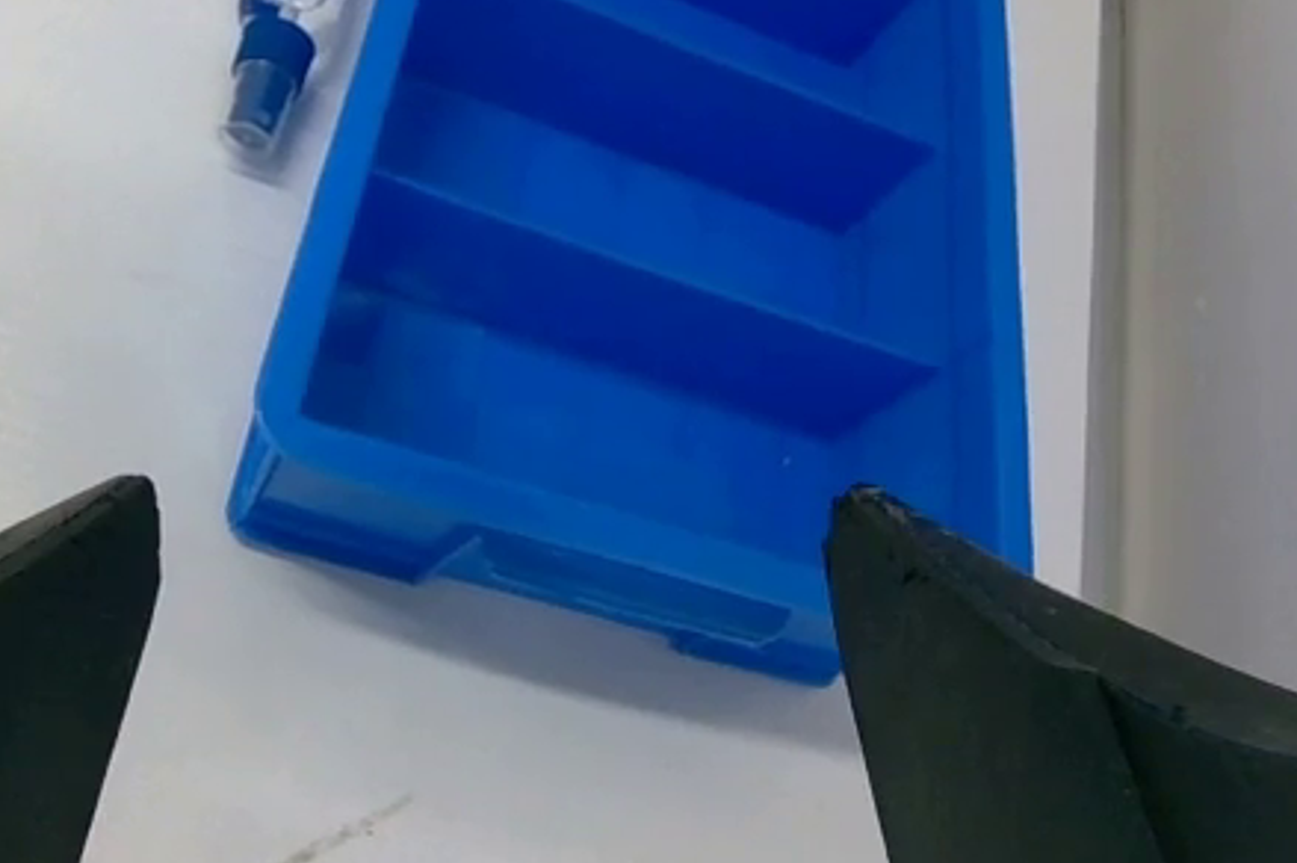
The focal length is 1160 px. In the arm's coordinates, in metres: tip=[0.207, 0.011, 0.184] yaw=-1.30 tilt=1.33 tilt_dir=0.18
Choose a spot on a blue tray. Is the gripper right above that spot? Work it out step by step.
Blue tray: pixel (657, 276)
Where the gripper would land: (291, 710)
Offset right in the picture ~ 0.081 m
Offset up in the picture ~ 0.112 m
Picture right, in the arm's axes = (cos(yaw), sin(yaw)) = (cos(-1.30), sin(-1.30)) = (0.267, -0.964)
Picture up, in the arm's axes = (-sin(yaw), cos(yaw)) = (0.964, 0.267)
Move = offset right * picture right + offset up * picture up = 0.081 * (0.267, -0.964) + 0.112 * (0.964, 0.267) = (0.130, -0.048) m
Goal = tip + move = (0.207, 0.011) + (0.130, -0.048) = (0.337, -0.037) m
Distance to move = sqrt(0.130**2 + (-0.048)**2) = 0.139 m
Lined up (within 0.02 m)? 0.139 >= 0.02, so no
